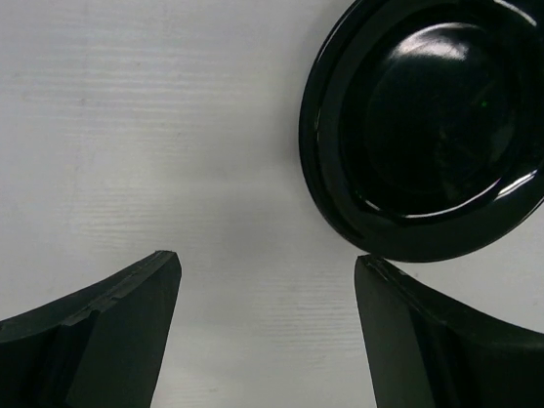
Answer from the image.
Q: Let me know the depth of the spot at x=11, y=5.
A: ~0.157 metres.
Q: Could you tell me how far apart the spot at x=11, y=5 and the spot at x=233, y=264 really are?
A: ~0.152 metres.
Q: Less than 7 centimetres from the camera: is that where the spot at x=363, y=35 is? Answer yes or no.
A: No.
